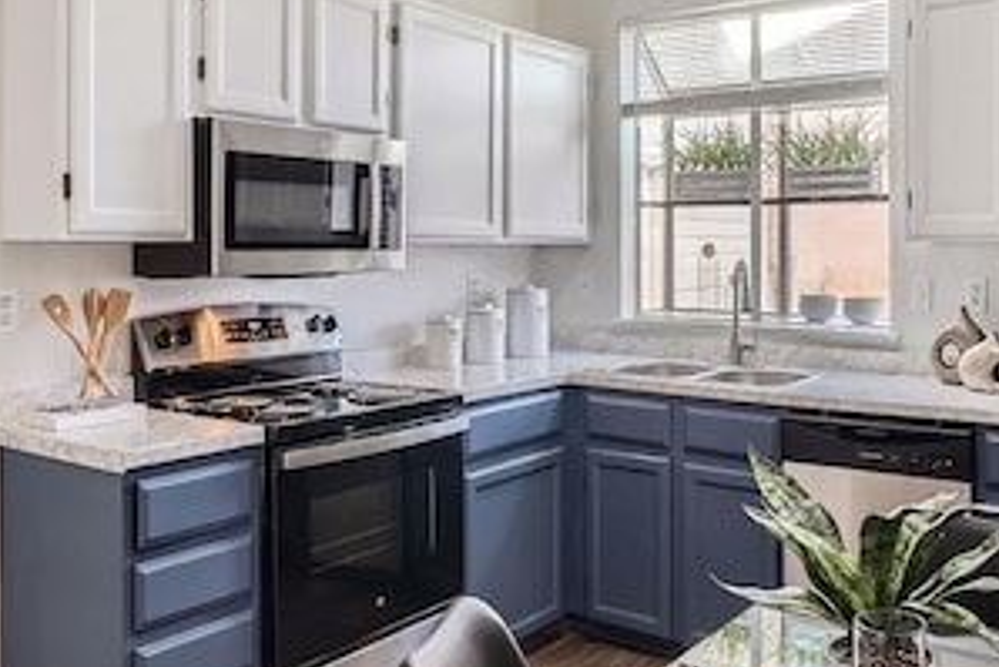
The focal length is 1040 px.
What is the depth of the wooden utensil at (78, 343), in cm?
278.4
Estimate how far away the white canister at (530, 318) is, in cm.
422.7
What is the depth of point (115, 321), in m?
2.84
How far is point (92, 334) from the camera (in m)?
2.80
